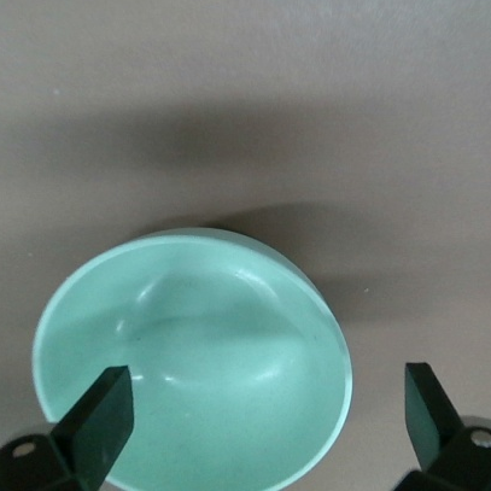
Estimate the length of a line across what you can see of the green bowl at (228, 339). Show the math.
Real span ≈ 13.8 cm
Edge pixels: (33, 359), (349, 359)
Apparent span = 349 − 33 = 316 px
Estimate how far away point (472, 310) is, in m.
0.242
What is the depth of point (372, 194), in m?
0.225
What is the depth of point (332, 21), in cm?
20.3
